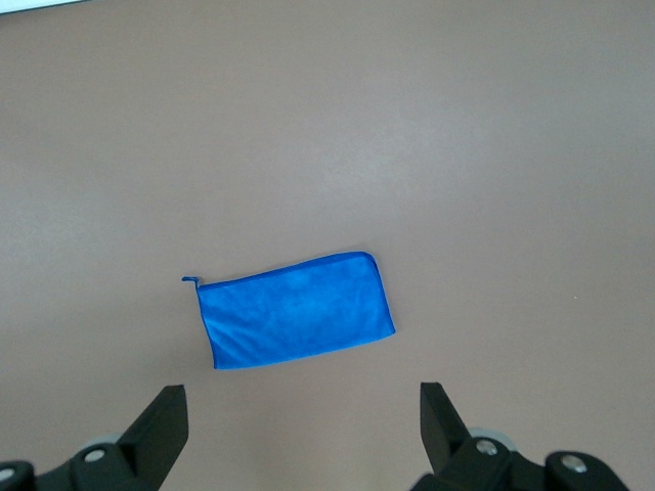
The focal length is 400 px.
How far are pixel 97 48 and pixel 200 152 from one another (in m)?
0.219

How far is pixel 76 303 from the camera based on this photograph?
635 mm

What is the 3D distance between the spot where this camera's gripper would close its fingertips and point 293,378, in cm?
51.2

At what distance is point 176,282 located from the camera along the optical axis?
63.4 cm

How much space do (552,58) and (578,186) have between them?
201mm

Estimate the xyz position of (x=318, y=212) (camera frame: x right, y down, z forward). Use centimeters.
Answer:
(-1.8, -5.5, 62.5)

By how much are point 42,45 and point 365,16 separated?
493 mm

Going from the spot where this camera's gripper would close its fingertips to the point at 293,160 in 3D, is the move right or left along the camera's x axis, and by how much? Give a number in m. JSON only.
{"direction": "left", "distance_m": 0.046}

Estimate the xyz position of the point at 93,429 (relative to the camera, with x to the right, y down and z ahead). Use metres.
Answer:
(-0.395, 0.304, 0.655)

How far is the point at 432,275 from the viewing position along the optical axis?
633mm

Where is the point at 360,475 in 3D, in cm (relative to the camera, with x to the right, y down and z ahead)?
(5.2, 38.5, 66.3)

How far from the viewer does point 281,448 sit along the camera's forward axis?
65.9 cm

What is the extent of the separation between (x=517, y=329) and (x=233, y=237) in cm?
48.1

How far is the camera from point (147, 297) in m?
0.636

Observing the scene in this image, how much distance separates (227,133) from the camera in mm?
611

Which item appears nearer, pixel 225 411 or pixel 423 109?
pixel 423 109

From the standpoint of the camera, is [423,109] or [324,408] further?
[324,408]

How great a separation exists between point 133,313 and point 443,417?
628mm

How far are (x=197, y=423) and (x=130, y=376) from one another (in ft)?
0.441

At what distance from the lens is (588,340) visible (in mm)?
643

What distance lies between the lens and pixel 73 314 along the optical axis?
25.05 inches

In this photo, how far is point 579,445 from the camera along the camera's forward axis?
25.95 inches

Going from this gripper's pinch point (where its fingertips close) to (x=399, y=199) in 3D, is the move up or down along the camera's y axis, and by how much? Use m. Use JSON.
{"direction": "up", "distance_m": 0.134}

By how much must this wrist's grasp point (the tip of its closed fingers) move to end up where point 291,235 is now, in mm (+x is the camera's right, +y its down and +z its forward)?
(-51, -78, 466)

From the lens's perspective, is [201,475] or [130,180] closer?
[130,180]
